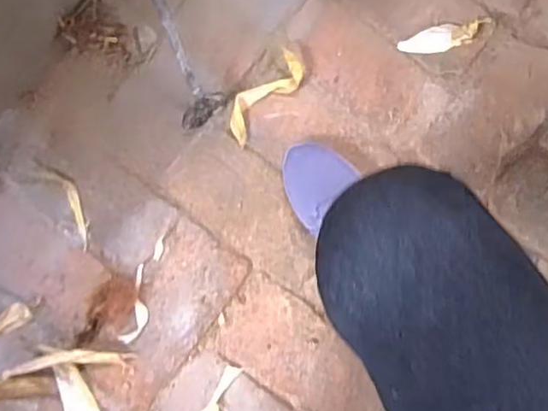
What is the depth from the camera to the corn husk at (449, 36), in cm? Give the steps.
Opposite edges: (396, 45), (491, 23)
Real span parallel to the image plane: about 13.1 cm
Apparent span = sqrt((491 - 396)^2 + (45 - 23)^2) = 98 px
Focal length: about 590 px
Distance = focal length * real span / apparent span = 590 * 13.1 / 98 = 78.9 cm
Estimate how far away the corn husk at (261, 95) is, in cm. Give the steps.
Opposite edges: (301, 55), (229, 132)
Real span parallel to the image plane: about 13.9 cm
Apparent span = sqrt((301 - 229)^2 + (132 - 55)^2) = 105 px
Distance = focal length * real span / apparent span = 590 * 13.9 / 105 = 78.1 cm
